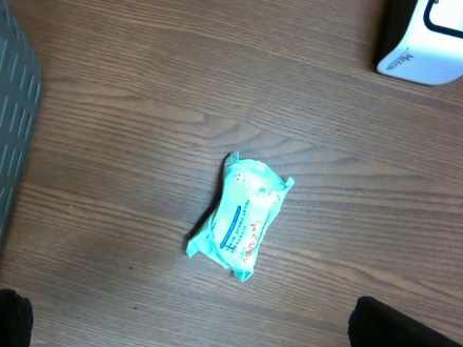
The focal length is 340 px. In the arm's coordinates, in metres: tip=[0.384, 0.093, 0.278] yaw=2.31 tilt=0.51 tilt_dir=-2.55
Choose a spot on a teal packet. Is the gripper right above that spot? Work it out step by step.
Teal packet: at (226, 240)
Spot straight below the gripper: (166, 233)
Gap right in the image ≈ 0.062 m
Gap up in the image ≈ -0.005 m
Image right, in the arm's axes = (cos(yaw), sin(yaw)) = (cos(2.31), sin(2.31)) = (-0.674, 0.739)
Image up, in the arm's axes = (-sin(yaw), cos(yaw)) = (-0.739, -0.674)
Move = gap right * image right + gap up * image up = 0.062 * (-0.674, 0.739) + (-0.005) * (-0.739, -0.674) = (-0.038, 0.049) m
Target = tip + move = (0.384, 0.093) + (-0.038, 0.049) = (0.346, 0.142) m
Distance to move = sqrt((-0.038)^2 + 0.049^2) = 0.062 m
Lined up (within 0.02 m)? 0.062 >= 0.02, so no
